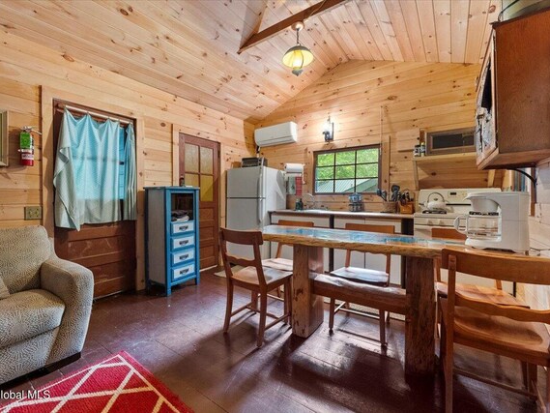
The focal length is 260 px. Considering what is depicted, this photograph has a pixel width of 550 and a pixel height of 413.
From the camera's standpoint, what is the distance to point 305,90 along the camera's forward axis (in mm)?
4533

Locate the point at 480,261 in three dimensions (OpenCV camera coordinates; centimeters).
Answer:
(89, 24, 119)

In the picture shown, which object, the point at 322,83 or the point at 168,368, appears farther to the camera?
the point at 322,83

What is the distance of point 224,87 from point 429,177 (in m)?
3.00

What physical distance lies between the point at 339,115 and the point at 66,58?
3.50 meters

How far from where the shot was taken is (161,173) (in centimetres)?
339

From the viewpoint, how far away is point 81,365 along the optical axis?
1.69 m

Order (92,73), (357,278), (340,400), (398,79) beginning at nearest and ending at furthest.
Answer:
(340,400), (357,278), (92,73), (398,79)

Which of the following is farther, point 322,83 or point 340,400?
point 322,83

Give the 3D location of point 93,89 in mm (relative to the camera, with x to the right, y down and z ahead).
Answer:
(-1919, -1232, 2681)

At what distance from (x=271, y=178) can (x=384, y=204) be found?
1684 mm

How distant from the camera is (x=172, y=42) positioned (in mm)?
2832

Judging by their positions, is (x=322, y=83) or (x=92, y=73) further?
(x=322, y=83)

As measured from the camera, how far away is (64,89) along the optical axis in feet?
8.09

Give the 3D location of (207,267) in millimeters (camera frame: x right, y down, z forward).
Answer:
(-1060, 944, 4040)

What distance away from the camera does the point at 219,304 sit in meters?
2.75

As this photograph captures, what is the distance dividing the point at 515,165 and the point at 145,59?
3530 millimetres

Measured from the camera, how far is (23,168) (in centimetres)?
224

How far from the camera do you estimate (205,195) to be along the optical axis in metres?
4.07

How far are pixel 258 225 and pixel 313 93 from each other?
7.88 feet

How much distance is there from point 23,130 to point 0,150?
25cm

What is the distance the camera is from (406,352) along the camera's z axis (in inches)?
68.2

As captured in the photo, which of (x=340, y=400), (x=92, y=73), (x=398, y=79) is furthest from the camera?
(x=398, y=79)
